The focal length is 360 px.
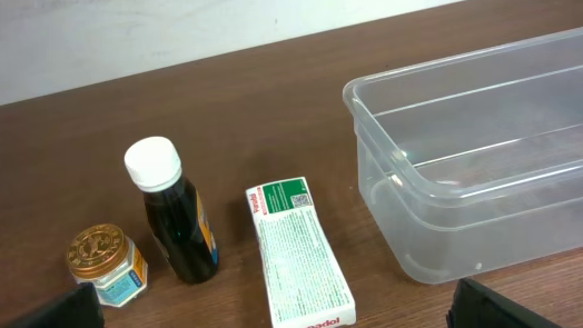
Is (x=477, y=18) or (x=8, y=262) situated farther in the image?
(x=477, y=18)

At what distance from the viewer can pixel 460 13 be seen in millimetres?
618

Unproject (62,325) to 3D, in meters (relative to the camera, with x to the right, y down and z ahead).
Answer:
(-0.050, 0.035, 0.076)

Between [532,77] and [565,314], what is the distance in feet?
0.614

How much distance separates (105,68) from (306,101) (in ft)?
1.121

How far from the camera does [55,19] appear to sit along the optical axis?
0.507 meters

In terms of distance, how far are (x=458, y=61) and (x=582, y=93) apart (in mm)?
147

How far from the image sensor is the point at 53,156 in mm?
419

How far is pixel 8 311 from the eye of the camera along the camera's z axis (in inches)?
10.34

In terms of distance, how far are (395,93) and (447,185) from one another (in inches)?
3.83

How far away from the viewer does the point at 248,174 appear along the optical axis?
0.357m

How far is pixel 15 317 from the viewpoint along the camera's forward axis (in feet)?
0.849

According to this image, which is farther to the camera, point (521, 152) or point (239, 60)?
point (239, 60)

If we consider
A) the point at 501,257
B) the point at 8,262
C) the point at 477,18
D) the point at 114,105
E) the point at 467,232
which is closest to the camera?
the point at 467,232

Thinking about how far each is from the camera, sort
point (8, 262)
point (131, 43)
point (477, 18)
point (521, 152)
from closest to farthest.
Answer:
point (8, 262)
point (521, 152)
point (131, 43)
point (477, 18)

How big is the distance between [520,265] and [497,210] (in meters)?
0.082

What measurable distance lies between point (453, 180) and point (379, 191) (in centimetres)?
9.7

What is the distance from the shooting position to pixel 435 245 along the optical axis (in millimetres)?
219

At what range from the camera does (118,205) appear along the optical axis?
0.342 meters

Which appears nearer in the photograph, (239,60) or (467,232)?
(467,232)

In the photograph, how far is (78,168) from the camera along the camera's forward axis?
0.396m

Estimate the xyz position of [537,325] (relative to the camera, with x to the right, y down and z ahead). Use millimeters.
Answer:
(47, 31, 69)

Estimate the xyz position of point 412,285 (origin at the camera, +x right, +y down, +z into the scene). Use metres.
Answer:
(0.084, 0.084, 0.251)
